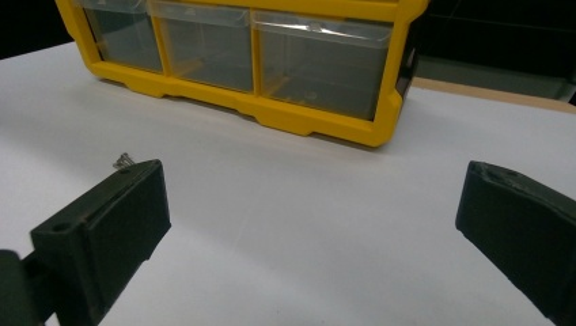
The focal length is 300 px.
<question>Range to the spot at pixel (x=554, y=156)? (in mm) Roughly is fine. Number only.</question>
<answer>257</answer>
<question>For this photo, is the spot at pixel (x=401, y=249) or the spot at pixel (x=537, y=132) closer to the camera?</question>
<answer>spot at pixel (x=401, y=249)</answer>
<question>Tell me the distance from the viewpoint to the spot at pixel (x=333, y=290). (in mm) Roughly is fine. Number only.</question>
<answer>164</answer>
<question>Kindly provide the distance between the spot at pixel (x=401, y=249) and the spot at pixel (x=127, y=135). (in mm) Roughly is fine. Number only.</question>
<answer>264</answer>
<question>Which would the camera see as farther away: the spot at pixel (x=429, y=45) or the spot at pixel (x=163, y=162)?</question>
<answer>spot at pixel (x=429, y=45)</answer>
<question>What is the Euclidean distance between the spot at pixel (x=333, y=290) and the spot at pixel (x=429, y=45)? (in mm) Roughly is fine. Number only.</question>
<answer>1424</answer>
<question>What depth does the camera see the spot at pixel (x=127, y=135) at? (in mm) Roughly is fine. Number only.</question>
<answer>288</answer>
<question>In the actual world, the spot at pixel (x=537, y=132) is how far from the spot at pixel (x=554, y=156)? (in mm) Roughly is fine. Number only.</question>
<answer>44</answer>
